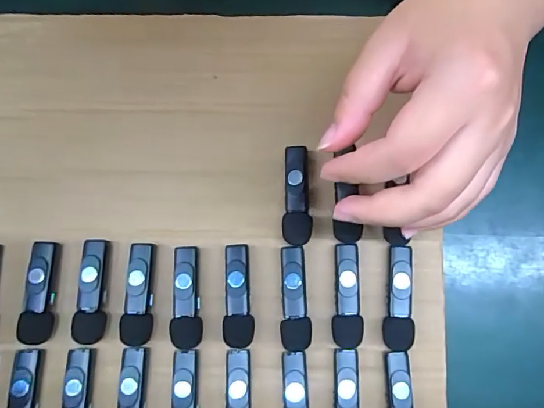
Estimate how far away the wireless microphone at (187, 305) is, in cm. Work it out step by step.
Edges: (186, 247), (186, 351)
True size parallel to the image plane ≈ 6.8 cm
Size in pixels = 351 - 247 = 104 px
Focal length ≈ 440 px
Distance = focal length · true size / size in pixels = 440 · 6.8 / 104 = 28.8 cm
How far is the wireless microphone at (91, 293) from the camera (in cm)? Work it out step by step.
Edges: (92, 240), (88, 345)
True size parallel to the image plane ≈ 6.8 cm
Size in pixels = √((92 - 88)² + (345 - 240)²) = 105 px
Distance = focal length · true size / size in pixels = 440 · 6.8 / 105 = 28.5 cm
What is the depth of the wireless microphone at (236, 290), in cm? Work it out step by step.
Edges: (238, 245), (238, 349)
True size parallel to the image plane ≈ 6.8 cm
Size in pixels = 349 - 245 = 104 px
Distance = focal length · true size / size in pixels = 440 · 6.8 / 104 = 28.8 cm
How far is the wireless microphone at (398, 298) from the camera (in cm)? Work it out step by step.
Edges: (399, 245), (398, 351)
True size parallel to the image plane ≈ 6.8 cm
Size in pixels = √((399 - 398)² + (351 - 245)²) = 106 px
Distance = focal length · true size / size in pixels = 440 · 6.8 / 106 = 28.2 cm
